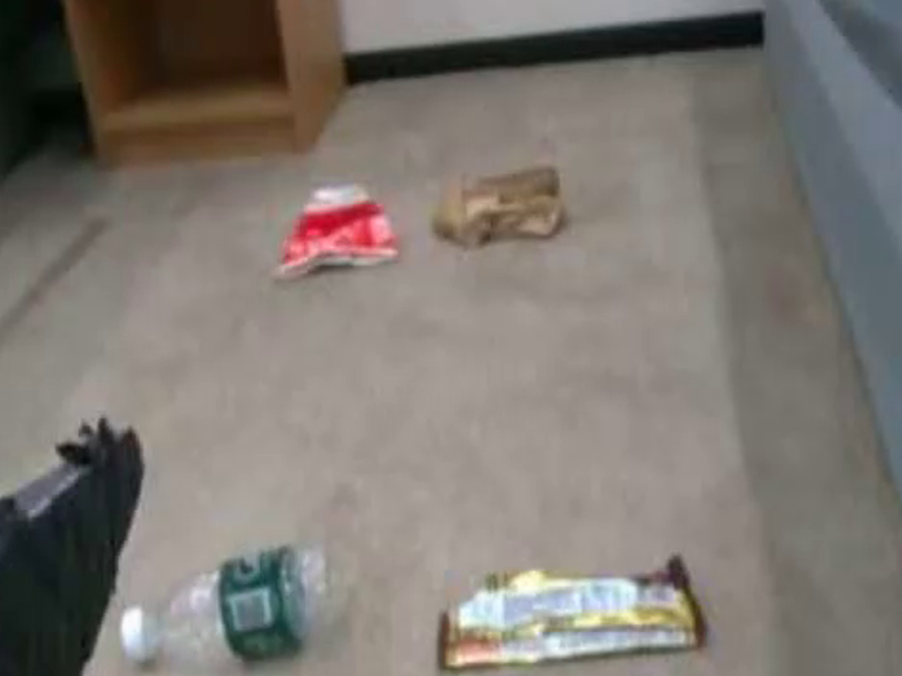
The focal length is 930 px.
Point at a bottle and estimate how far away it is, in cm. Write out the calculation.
Location: (257, 610)
Edge pixels: (120, 637), (331, 591)
Size in the image = sqrt((331 - 120)^2 + (637 - 591)^2) = 216 px
Real size ≈ 17.8 cm
Depth = focal length * real size / size in the image = 930 * 17.8 / 216 = 76.6 cm
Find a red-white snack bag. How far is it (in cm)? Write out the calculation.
Location: (341, 228)
Edge pixels: (288, 236), (387, 220)
Size in the image = sqrt((387 - 288)^2 + (236 - 220)^2) = 100 px
Real size ≈ 13.9 cm
Depth = focal length * real size / size in the image = 930 * 13.9 / 100 = 129.3 cm
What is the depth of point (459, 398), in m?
1.023
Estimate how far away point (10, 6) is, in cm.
158.0
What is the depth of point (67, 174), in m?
1.712
